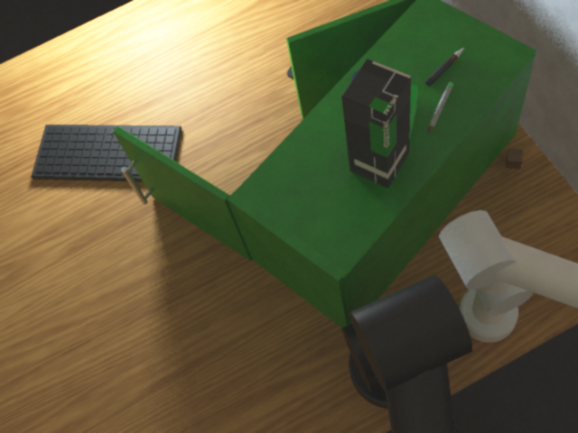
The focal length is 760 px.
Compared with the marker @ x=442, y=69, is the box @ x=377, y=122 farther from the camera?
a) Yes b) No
b
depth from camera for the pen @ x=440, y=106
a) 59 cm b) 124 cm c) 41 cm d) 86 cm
b
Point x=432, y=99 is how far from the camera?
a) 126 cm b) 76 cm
a
